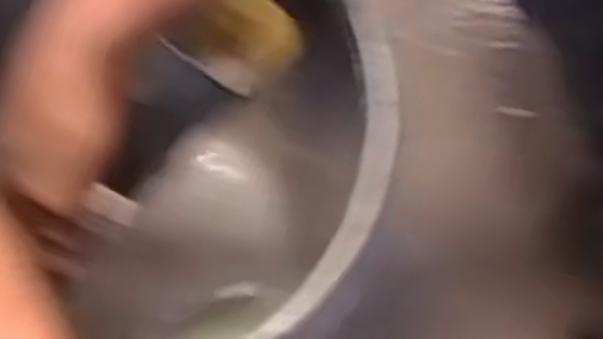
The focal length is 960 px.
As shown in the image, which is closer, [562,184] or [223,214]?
[223,214]

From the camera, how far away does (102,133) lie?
0.430 m

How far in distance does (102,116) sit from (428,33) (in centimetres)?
52.7

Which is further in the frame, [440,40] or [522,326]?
[440,40]

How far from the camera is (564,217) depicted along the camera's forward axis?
32.78 inches

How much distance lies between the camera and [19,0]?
57.6 cm

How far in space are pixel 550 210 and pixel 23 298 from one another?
0.581 m

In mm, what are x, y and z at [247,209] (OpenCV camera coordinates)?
(-40, 28, 696)

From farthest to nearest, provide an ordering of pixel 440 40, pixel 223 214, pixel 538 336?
pixel 440 40
pixel 538 336
pixel 223 214

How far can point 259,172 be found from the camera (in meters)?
0.712

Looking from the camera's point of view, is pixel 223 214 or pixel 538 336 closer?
pixel 223 214

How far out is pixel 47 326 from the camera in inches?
13.35

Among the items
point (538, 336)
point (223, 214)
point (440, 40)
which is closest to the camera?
point (223, 214)

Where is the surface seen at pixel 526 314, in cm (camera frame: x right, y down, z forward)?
(17.4, 11.3, 79.1)

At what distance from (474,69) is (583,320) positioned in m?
0.238

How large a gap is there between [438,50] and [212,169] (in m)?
0.291

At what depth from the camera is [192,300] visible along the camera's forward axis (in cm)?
65.8

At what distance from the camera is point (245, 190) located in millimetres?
700

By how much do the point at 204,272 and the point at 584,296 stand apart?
322 millimetres

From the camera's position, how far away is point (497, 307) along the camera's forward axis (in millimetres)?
787

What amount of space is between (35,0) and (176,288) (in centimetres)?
21.5

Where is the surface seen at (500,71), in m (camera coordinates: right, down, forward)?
(0.176, -0.089, 0.890)

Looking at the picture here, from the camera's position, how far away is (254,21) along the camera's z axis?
1.507ft
